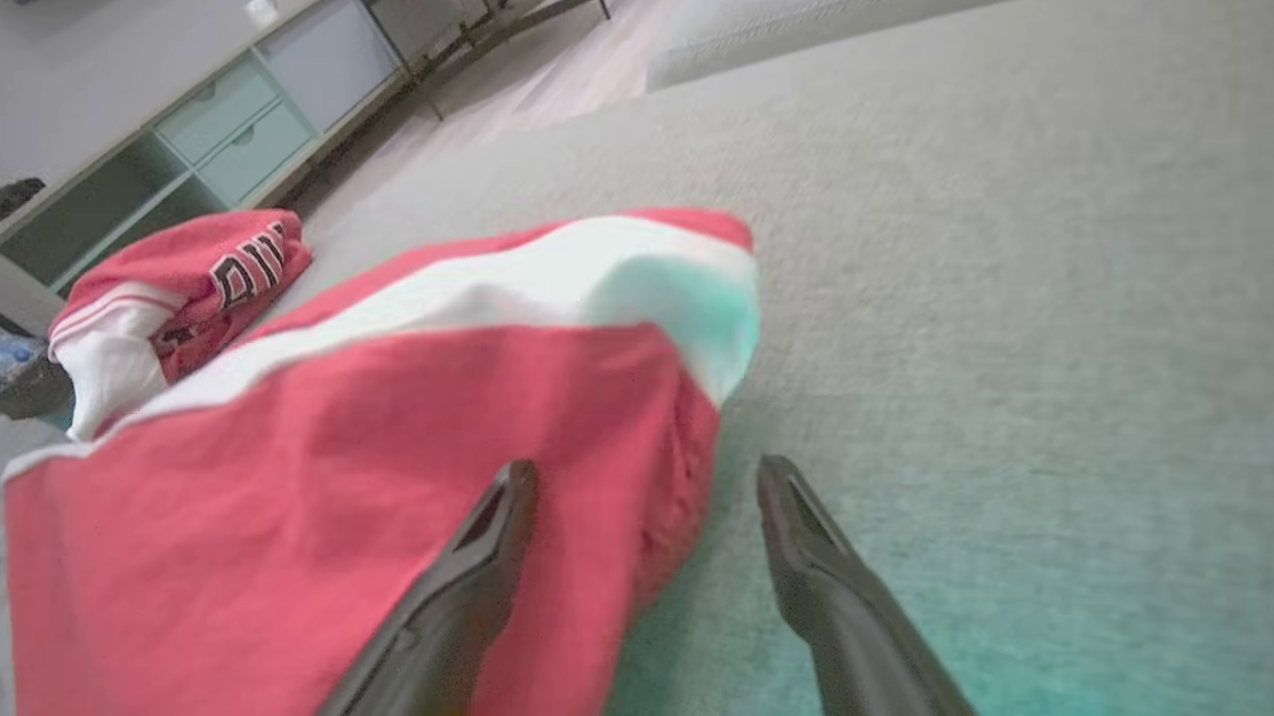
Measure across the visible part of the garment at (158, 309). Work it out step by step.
True size ≈ 17.7 cm
Edge pixels: (67, 369), (297, 219)
Apparent size = sqrt((297 - 67)^2 + (369 - 219)^2) = 275 px
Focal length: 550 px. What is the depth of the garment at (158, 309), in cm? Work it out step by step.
Depth = focal length * true size / apparent size = 550 * 17.7 / 275 = 35.4 cm
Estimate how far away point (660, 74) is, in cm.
50.8
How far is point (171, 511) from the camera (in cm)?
10.3
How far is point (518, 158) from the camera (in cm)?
34.0
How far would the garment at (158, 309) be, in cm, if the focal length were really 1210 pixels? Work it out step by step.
Depth = focal length * true size / apparent size = 1210 * 17.7 / 275 = 77.9 cm
